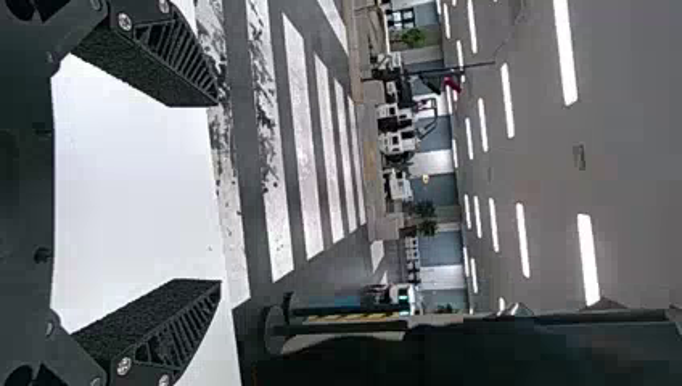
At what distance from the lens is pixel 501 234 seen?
7580 mm

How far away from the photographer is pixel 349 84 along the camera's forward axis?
6168 mm

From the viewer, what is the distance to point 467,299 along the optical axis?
44.114ft

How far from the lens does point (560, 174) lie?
410.6 centimetres

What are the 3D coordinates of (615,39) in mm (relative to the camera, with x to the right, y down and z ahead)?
(2155, -1222, 2777)

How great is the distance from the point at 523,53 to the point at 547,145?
1.501m

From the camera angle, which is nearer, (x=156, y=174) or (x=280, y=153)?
(x=156, y=174)

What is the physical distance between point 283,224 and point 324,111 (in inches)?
76.77

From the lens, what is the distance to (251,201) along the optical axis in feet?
7.266

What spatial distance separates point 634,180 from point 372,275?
4.510 meters

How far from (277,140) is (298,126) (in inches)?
22.62

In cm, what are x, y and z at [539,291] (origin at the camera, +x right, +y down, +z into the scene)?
(295.4, 153.9, 530.9)

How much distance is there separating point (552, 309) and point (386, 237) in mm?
2874

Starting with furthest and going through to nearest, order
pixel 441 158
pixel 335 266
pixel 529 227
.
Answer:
pixel 441 158 → pixel 529 227 → pixel 335 266

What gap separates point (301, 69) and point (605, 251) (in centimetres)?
339.6

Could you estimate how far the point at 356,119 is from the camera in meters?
6.436

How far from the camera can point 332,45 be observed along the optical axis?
16.618 ft

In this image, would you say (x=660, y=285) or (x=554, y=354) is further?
(x=660, y=285)

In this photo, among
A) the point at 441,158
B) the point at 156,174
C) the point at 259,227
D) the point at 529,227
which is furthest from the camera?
the point at 441,158

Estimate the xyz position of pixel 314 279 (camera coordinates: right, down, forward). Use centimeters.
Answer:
(-30.0, 82.1, 327.2)

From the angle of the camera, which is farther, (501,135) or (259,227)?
(501,135)

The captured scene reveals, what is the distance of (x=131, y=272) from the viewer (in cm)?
36.1

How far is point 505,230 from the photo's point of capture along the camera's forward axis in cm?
710.8
